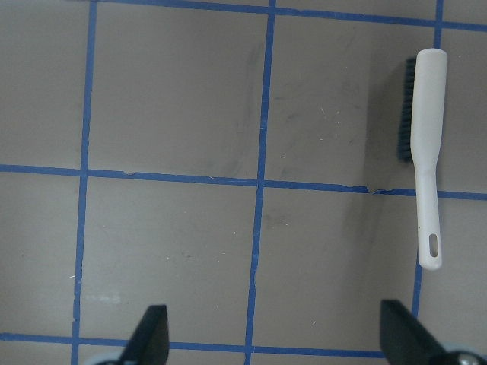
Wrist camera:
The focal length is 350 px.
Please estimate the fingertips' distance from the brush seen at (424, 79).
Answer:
The distance from the fingertips to the brush seen at (424, 79) is 40.1 centimeters.
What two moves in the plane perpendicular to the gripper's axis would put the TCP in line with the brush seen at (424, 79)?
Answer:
The alignment correction needed for the brush seen at (424, 79) in the gripper's own frame is 21.1 centimeters to the right and 15.8 centimeters up.
